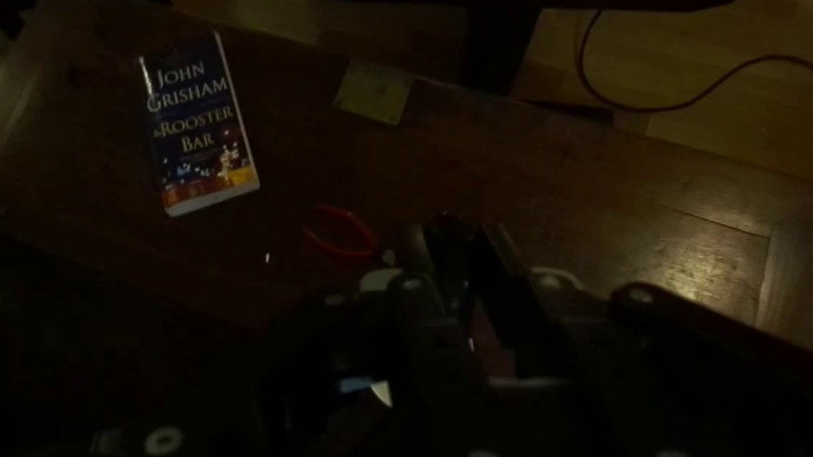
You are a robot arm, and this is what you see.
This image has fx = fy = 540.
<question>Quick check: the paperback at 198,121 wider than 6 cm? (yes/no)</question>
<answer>yes</answer>
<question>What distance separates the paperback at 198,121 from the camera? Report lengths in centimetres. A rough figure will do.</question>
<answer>61</answer>
